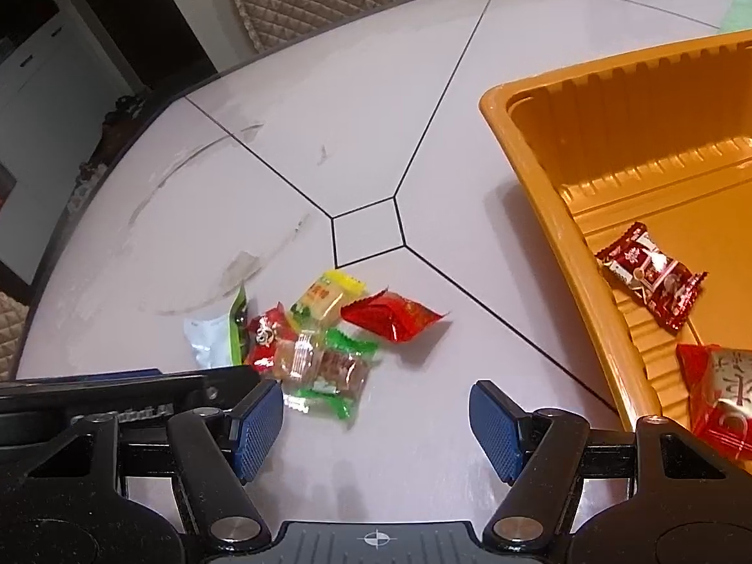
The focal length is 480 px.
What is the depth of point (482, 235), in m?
0.275
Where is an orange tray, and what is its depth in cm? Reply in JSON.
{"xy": [723, 141], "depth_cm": 24.6}
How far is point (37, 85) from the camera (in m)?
1.939
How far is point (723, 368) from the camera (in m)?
0.151
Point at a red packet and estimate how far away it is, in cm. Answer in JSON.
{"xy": [389, 315], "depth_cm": 23.6}
